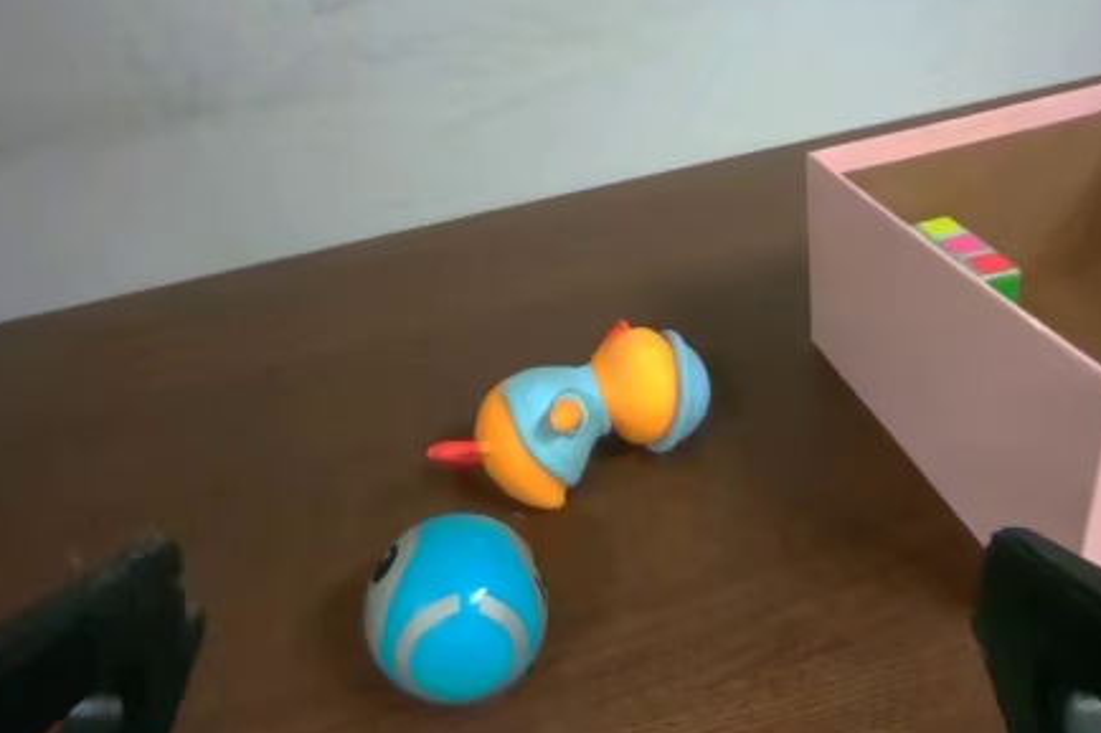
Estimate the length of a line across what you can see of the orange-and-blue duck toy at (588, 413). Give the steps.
Actual size ≈ 9.9 cm
Endpoints: (486, 467), (695, 358)
Size in pixels = √((695 − 486)² + (467 − 358)²) = 236 px
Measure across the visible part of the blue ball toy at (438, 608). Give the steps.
Actual size ≈ 5.6 cm
Endpoints: (366, 608), (544, 608)
Size in pixels = 544 − 366 = 178 px
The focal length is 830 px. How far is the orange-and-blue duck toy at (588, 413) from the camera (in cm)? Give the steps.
Distance from the camera = focal length × actual size / size in pixels = 830 × 9.9 / 236 = 34.8 cm
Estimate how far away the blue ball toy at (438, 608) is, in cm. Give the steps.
Distance from the camera = focal length × actual size / size in pixels = 830 × 5.6 / 178 = 26.1 cm
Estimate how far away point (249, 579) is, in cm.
34.2
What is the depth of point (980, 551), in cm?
29.7
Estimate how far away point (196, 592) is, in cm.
34.1
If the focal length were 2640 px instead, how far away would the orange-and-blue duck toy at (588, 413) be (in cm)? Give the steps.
Distance from the camera = focal length × actual size / size in pixels = 2640 × 9.9 / 236 = 110.7 cm
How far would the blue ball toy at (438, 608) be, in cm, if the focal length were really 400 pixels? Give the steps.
Distance from the camera = focal length × actual size / size in pixels = 400 × 5.6 / 178 = 12.6 cm
